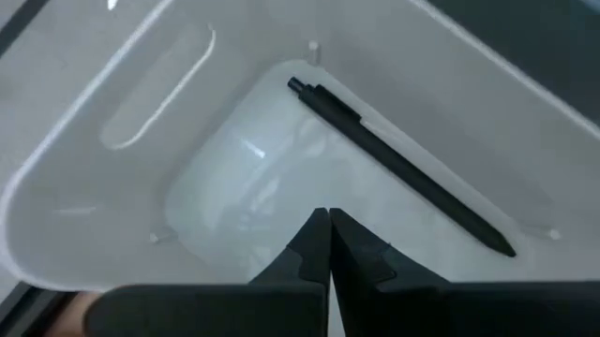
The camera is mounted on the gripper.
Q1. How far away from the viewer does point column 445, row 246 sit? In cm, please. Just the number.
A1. 15.5

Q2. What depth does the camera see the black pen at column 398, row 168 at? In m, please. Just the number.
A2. 0.155

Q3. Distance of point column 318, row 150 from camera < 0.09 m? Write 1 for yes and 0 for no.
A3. 0

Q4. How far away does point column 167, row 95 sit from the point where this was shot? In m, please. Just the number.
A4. 0.117

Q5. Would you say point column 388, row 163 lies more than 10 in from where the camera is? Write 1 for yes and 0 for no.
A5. 0

